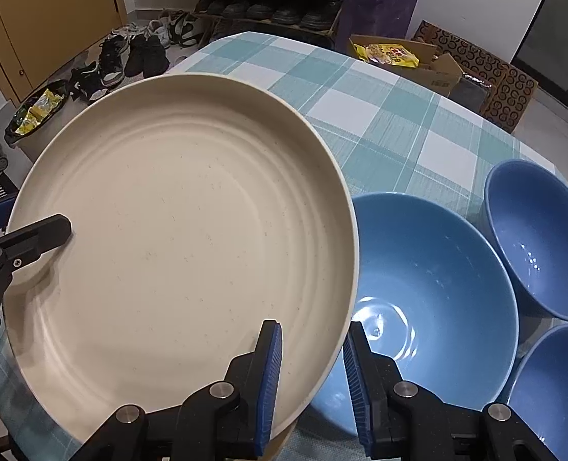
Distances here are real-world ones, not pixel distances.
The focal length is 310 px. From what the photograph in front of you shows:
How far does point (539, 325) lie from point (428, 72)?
0.75m

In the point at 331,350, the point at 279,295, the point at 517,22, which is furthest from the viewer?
the point at 517,22

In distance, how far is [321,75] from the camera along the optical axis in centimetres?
43.2

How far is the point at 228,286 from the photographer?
145 millimetres

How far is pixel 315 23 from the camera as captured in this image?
91.9cm

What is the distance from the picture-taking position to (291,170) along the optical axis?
14.9cm

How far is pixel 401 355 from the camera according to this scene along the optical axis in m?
0.23

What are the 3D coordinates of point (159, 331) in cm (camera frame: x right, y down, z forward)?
(-6.3, 4.9, 14.2)

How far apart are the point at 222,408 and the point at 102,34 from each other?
2.25 m

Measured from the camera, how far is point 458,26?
0.83 meters

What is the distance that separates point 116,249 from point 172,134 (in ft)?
0.23

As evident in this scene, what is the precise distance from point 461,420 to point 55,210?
0.701 feet

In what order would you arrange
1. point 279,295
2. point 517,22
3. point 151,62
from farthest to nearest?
1. point 151,62
2. point 517,22
3. point 279,295

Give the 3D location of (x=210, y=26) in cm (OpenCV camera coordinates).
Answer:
(-37.1, -97.5, 124.0)

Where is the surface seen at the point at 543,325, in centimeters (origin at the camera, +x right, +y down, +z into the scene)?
(28.2, 9.9, 24.4)

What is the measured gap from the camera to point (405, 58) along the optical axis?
75.2 cm

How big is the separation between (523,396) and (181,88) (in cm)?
36.4

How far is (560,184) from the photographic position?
237 mm

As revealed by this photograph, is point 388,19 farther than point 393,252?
Yes

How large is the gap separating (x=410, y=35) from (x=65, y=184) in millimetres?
1237

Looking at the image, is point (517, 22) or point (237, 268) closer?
point (237, 268)

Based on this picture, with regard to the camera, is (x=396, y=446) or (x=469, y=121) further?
(x=469, y=121)

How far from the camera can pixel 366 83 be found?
0.42m
